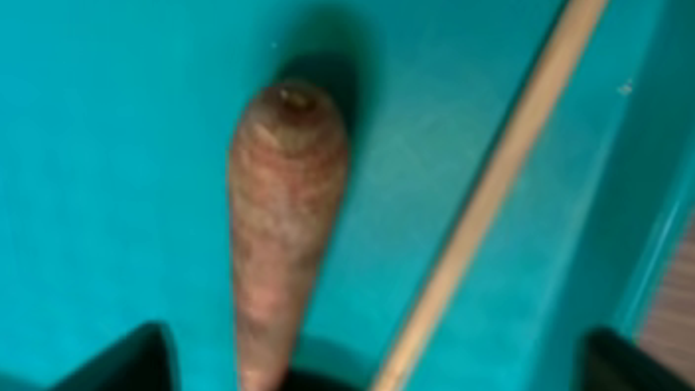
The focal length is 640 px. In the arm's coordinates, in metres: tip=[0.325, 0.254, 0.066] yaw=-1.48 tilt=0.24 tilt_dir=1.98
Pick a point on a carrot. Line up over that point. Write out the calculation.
Carrot: at (289, 147)
Where the gripper would land: (438, 143)
Offset right in the picture ~ -0.026 m
Offset up in the picture ~ 0.010 m
Picture right, in the arm's axes = (cos(yaw), sin(yaw)) = (cos(-1.48), sin(-1.48)) = (0.091, -0.996)
Picture up, in the arm's axes = (-sin(yaw), cos(yaw)) = (0.996, 0.091)
Move = offset right * picture right + offset up * picture up = -0.026 * (0.091, -0.996) + 0.010 * (0.996, 0.091) = (0.008, 0.027) m
Goal = tip + move = (0.325, 0.254) + (0.008, 0.027) = (0.333, 0.281) m
Length of the move = sqrt(0.008**2 + 0.027**2) = 0.028 m
Lined up already (within 0.02 m)? 0.028 >= 0.02, so no
